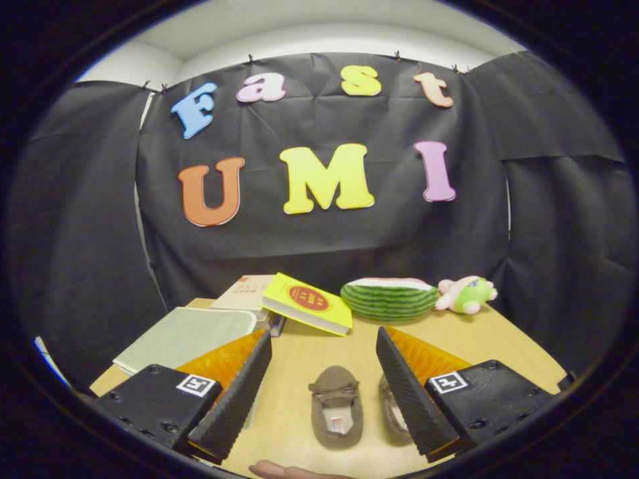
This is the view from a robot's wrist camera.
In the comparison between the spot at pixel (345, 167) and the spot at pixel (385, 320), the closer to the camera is the spot at pixel (385, 320).
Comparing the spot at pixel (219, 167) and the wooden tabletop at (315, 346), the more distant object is the spot at pixel (219, 167).
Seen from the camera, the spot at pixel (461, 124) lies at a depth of 68.5 centimetres.
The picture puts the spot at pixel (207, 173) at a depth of 80.5 centimetres.
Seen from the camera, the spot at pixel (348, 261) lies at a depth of 83.2 centimetres.
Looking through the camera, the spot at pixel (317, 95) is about 73.7 centimetres away.
